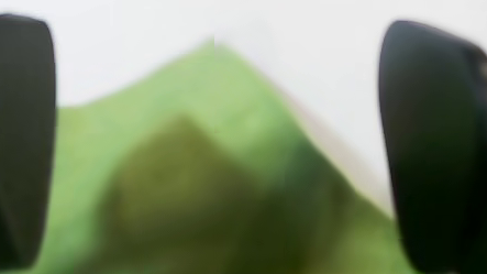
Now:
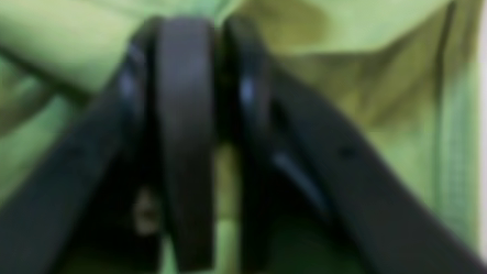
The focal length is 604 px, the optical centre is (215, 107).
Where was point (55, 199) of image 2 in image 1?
on the gripper
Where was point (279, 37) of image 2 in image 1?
out of view
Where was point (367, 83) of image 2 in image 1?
out of view
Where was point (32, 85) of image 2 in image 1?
out of view
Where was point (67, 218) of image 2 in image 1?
on the gripper
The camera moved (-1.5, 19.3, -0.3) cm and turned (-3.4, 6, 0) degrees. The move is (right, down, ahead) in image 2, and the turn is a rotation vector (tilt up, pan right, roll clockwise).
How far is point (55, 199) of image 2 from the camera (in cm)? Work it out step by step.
In image 1: it moves with the camera, so can't triangulate
Depth ≈ 7.4 cm
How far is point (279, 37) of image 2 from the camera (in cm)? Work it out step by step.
In image 1: out of view, so can't triangulate
Depth ≈ 13.2 cm
